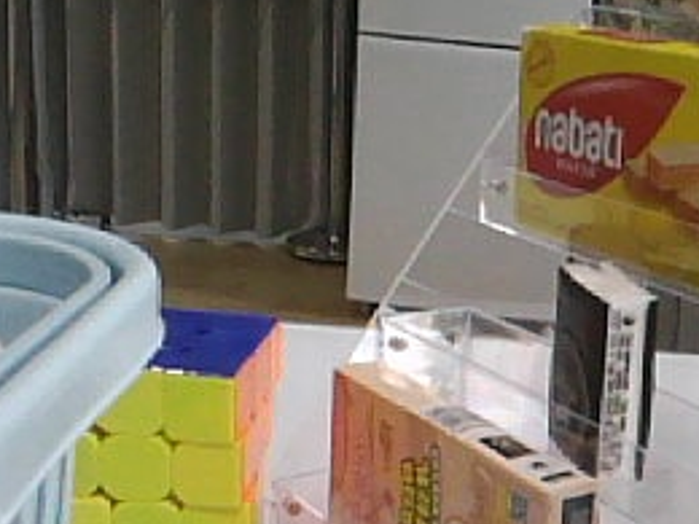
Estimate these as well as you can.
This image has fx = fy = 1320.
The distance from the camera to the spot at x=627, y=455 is 49.7 cm.
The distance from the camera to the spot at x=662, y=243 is 52.5 cm.
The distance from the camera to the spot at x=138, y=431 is 56.4 cm.
